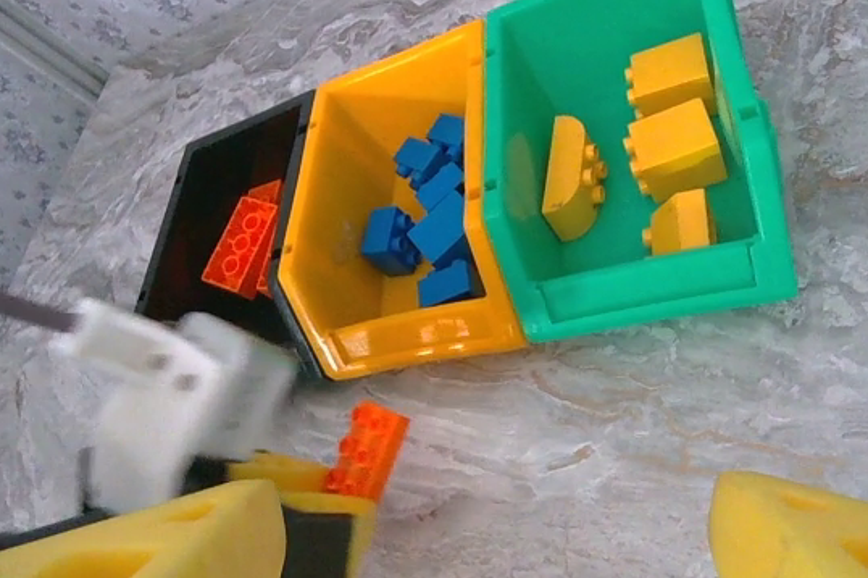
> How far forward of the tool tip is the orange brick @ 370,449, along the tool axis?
6.5in.
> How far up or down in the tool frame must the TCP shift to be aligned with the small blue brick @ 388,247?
Down 2.9in.
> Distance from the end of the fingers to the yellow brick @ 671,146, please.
9.9in.
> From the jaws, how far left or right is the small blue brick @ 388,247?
Left 2.3in.
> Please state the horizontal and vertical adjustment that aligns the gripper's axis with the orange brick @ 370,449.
Left 2.2in, then down 5.3in.
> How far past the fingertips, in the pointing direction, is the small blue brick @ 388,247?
10.6in.
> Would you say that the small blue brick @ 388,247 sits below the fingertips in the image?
No.
